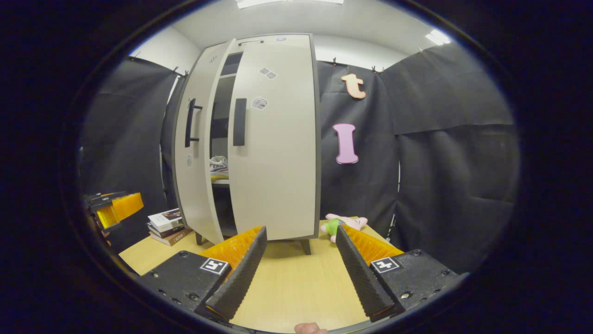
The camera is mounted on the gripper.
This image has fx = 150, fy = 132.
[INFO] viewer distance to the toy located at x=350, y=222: 26 in
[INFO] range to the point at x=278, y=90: 15 in
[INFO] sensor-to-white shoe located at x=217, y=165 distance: 17 in
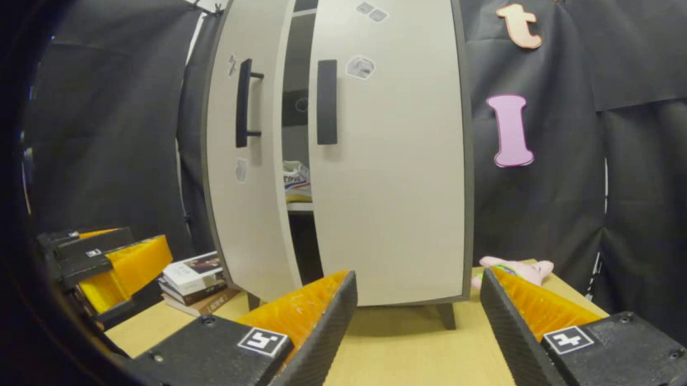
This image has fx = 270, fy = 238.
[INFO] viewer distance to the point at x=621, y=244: 25 in
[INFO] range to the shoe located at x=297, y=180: 20 in
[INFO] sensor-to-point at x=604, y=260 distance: 29 in
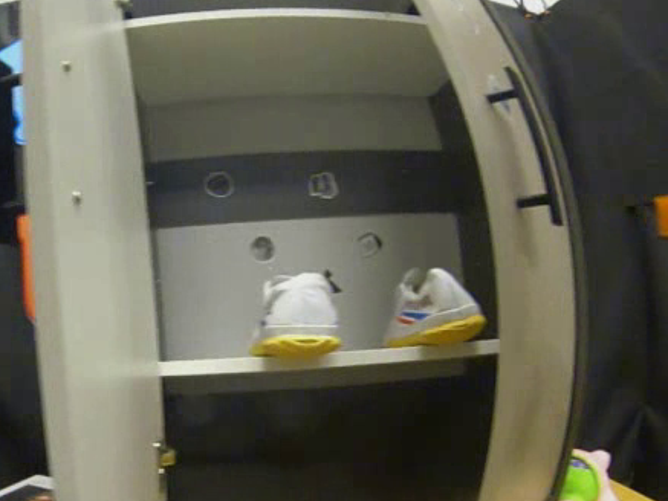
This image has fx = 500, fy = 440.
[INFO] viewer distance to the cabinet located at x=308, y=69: 28 in
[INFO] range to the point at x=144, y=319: 17 in
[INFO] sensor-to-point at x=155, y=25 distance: 20 in
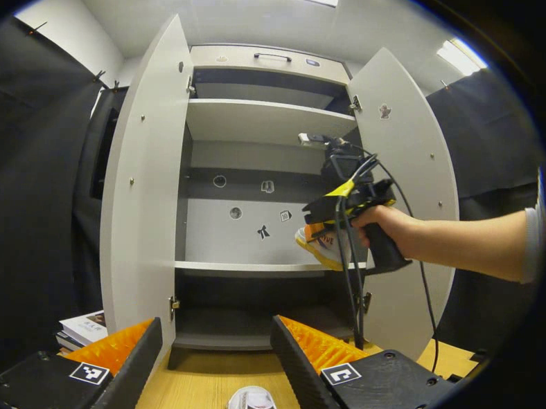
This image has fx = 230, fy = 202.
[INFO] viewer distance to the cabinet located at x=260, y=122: 23 in
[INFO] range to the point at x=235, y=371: 15 in
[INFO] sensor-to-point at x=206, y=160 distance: 27 in
